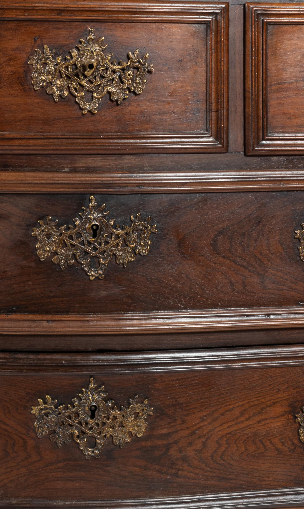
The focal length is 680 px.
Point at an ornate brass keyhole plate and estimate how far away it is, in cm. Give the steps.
Pixel: (94, 241)
Edge pixels: (36, 243), (157, 231)
Apparent size = √((157 − 36)² + (243 − 231)²) = 122 px
Real size ≈ 14.0 cm
Depth = focal length × real size ÷ apparent size = 680 × 14.0 ÷ 122 = 78.0 cm
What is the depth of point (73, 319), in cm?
79.7
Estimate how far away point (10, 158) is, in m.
0.783
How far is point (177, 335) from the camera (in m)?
0.811
